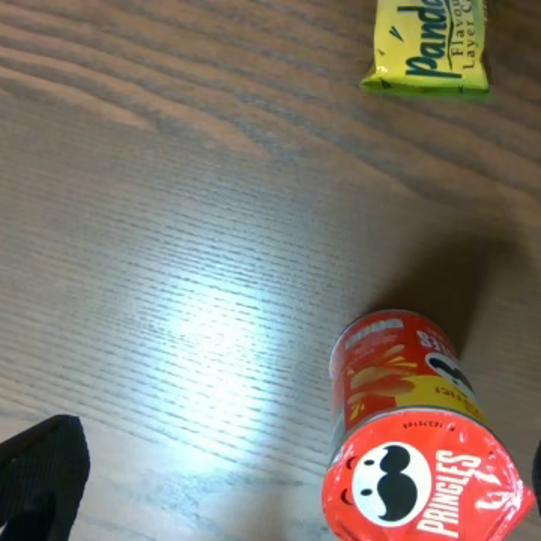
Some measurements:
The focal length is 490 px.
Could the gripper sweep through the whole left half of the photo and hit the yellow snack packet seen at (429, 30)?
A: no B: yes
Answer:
A: no
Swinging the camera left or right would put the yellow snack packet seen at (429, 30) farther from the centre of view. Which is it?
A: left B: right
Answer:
A: left
